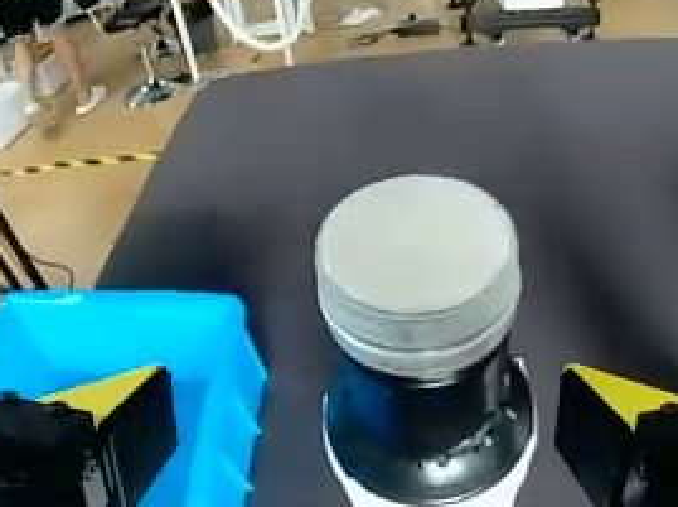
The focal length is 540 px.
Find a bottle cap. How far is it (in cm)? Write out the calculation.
Position in the image: (414, 248)
Edges: (320, 286), (518, 268)
Span in pixels = sqrt((518 - 320)^2 + (286 - 268)^2) = 199 px
Real span ≈ 3.6 cm
Distance from the camera = focal length * real span / span in pixels = 540 * 3.6 / 199 = 9.8 cm
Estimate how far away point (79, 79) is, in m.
2.443
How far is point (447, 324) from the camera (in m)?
0.089
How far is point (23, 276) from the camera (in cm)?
148.7
